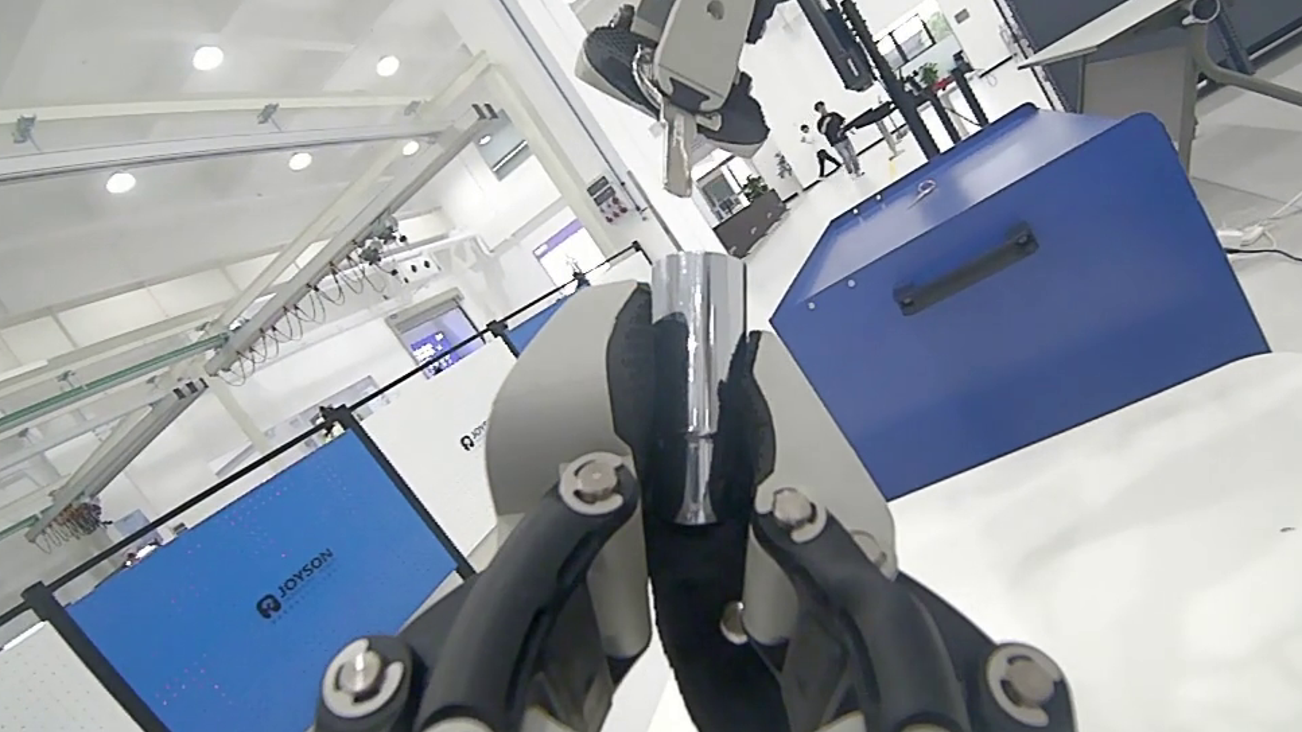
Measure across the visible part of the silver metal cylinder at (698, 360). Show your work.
True size ≈ 5.1 cm
Endpoints: (698, 252), (698, 524)
Apparent size = 524 − 252 = 272 px
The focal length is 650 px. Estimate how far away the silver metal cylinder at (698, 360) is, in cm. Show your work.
Distance = focal length × true size ÷ apparent size = 650 × 5.1 ÷ 272 = 12.2 cm
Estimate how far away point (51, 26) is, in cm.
374.6
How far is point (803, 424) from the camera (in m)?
0.107
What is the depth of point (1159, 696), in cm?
32.7
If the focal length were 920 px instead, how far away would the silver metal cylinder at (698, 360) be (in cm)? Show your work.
Distance = focal length × true size ÷ apparent size = 920 × 5.1 ÷ 272 = 17.2 cm
